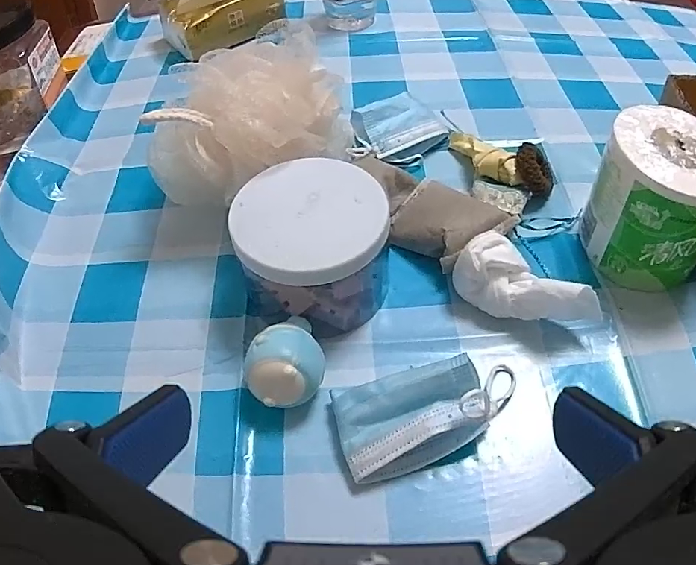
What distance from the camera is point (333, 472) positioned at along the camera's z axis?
1.003ft

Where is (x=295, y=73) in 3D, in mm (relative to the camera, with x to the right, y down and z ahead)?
(-38, -147, 372)

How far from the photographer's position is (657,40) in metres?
0.61

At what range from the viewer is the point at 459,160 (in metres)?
0.47

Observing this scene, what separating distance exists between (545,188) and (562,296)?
0.409 feet

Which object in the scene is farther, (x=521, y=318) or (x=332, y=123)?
(x=332, y=123)

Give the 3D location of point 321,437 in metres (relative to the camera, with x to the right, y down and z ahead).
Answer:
(-0.016, 0.092, 0.321)

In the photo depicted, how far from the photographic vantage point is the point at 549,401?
1.065ft

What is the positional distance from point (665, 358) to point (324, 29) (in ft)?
1.74

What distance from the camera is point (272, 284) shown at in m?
0.33

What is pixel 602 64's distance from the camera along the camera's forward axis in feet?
1.86

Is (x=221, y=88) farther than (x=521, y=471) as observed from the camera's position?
Yes

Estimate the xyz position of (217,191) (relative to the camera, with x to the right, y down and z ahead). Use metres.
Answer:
(-0.090, -0.062, 0.372)

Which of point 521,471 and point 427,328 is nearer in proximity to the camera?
point 521,471

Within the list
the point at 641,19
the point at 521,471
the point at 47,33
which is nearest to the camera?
the point at 521,471

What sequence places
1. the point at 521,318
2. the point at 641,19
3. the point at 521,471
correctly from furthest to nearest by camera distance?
the point at 641,19, the point at 521,318, the point at 521,471

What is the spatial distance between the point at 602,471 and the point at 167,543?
90 mm

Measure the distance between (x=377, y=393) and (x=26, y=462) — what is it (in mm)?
235

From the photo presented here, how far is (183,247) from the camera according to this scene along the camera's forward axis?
0.42 m

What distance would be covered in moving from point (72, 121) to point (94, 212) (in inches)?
6.08

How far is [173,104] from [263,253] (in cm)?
31.2

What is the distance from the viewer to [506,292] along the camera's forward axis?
345 millimetres

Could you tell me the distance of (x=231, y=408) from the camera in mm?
335
